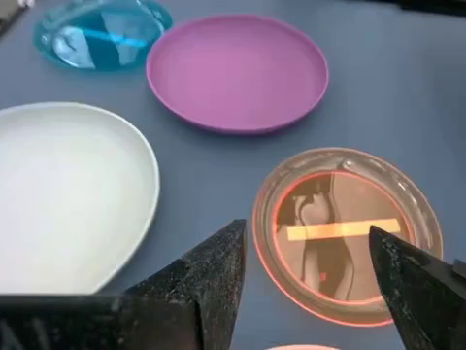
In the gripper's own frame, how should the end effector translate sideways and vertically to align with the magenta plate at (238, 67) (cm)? Go 5.1 centimeters to the left and 4.7 centimeters up.
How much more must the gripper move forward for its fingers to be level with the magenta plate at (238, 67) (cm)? 28.7 centimeters more.
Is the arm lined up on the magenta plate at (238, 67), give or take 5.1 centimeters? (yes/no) no
